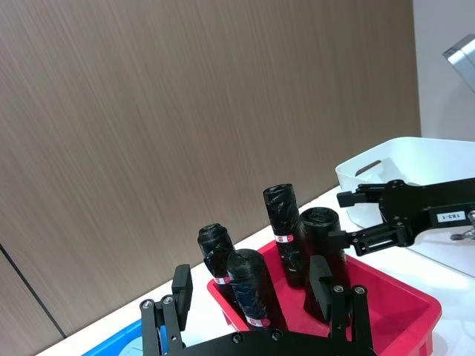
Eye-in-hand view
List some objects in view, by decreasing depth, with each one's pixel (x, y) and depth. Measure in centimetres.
white plastic bin: [413, 160]; 60.7 cm
black plastic bag roll: [286, 225]; 42.8 cm
black plastic bag roll: [215, 244]; 37.5 cm
red plastic bin: [403, 317]; 33.4 cm
black plastic bag roll: [318, 222]; 32.8 cm
black plastic bag roll: [254, 290]; 29.2 cm

